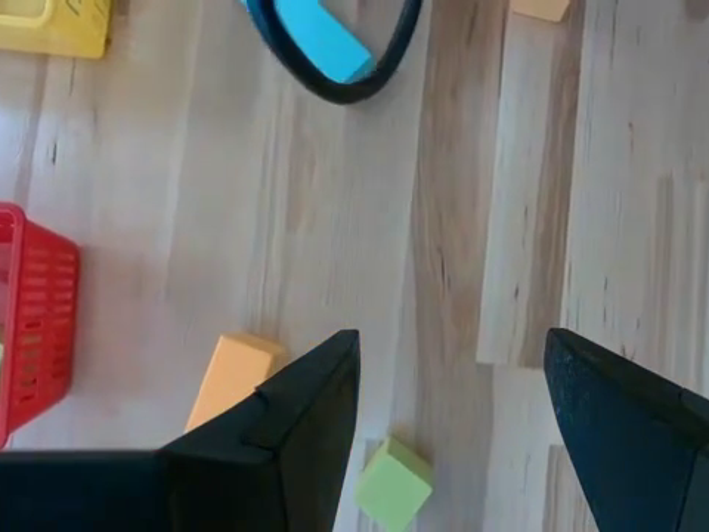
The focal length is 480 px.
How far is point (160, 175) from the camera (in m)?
0.28
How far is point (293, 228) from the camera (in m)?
0.27
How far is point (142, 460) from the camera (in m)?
0.04
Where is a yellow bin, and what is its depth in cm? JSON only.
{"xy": [49, 27], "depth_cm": 23.3}
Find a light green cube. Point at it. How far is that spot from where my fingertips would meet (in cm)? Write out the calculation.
Where the fingertips would meet: pixel (459, 354), depth ≈ 11.0 cm
Light green cube: pixel (393, 489), depth ≈ 23.1 cm
Ahead = object depth − fingertip depth = 23.1 − 11.0 = 12.1 cm
Right of the fingertips ≈ -2.1 cm
Down from the fingertips ≈ 8.7 cm
Total distance = √(ahead² + right² + down²) = √(12.1² + (-2.1)² + 8.7²) = 15.1 cm
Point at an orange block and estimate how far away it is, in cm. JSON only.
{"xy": [250, 355], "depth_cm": 24.0}
